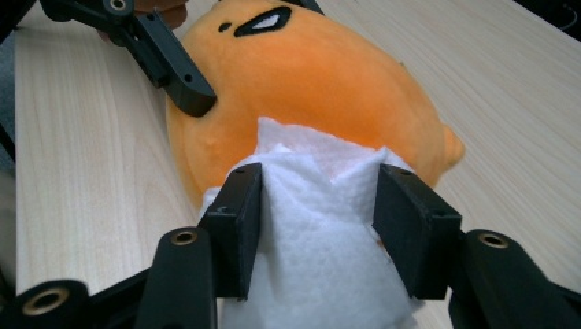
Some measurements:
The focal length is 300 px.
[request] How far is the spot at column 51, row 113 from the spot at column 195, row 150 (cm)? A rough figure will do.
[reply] approx. 15 cm
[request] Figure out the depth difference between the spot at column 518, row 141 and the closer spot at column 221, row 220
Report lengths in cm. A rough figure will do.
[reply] approx. 19 cm
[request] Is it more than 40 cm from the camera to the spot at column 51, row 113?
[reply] no
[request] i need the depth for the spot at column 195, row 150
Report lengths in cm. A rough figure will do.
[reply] approx. 13 cm
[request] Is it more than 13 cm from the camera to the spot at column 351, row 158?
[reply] no
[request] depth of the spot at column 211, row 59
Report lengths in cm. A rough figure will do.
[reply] approx. 12 cm
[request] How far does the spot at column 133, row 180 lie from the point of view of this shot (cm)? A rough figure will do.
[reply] approx. 18 cm
